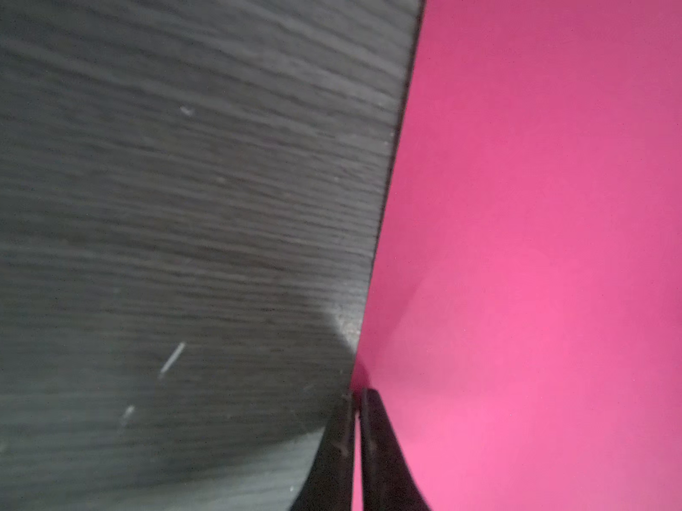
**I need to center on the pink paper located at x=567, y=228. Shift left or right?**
right

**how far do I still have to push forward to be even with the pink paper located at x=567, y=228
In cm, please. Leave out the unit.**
2.3

